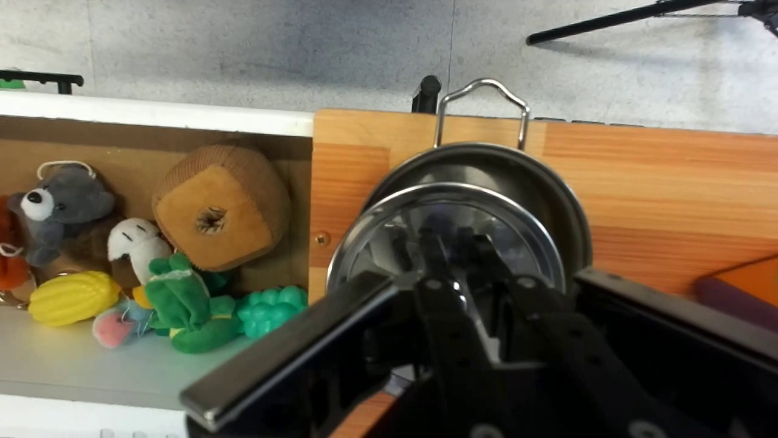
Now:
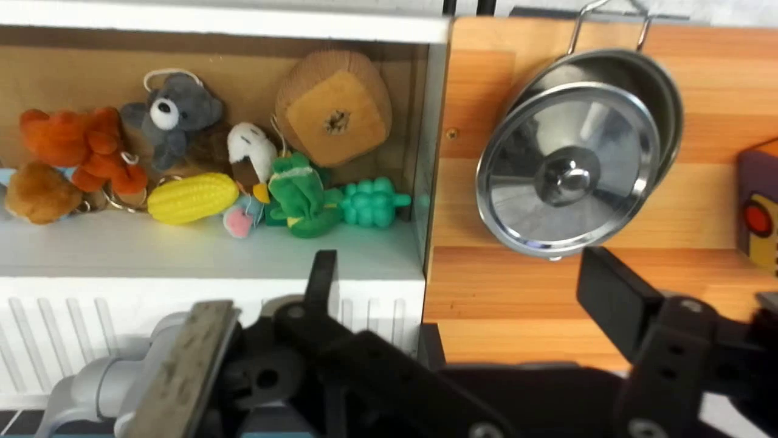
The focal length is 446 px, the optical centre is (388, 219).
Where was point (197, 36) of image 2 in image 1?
[95, 128]
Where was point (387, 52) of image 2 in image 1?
[293, 150]
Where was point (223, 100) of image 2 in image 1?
[119, 193]
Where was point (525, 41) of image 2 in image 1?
[398, 136]
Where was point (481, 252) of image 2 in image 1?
hidden
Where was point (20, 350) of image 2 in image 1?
out of view
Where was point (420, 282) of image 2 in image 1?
hidden
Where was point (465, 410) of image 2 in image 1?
on the gripper
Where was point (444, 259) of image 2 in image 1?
hidden
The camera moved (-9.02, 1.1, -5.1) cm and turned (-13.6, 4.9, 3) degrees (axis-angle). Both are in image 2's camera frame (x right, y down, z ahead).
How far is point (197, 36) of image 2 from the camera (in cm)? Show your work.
Match in image 1: (95, 128)
Lens distortion: small
With the camera's turn undone = (95, 128) rotated by (13.6, -4.9, -3) degrees = (1, 19)
Disparity in x = 1 - 197 = -196 px
Pixels from centre = 1 - 388 = -387 px
Depth = (focal length · move right - pixels from centre · move ahead) / disparity = (446 · (-9.02) - (-387) · (-5.1)) / (-196) = (-4022.92 - 1973.7) / (-196) = -5996.62 / (-196) = 30.6 cm
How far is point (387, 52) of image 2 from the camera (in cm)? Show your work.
Match in image 1: (293, 150)
Lens distortion: small
With the camera's turn undone = (293, 150) rotated by (13.6, -4.9, -3) degrees = (237, 39)
Disparity in x = 237 - 387 = -150 px
Pixels from centre = 237 - 388 = -151 px
Depth = (focal length · move right - pixels from centre · move ahead) / disparity = (446 · (-9.02) - (-151) · (-5.1)) / (-150) = (-4022.92 - 770.1) / (-150) = -4793.02 / (-150) = 32.0 cm
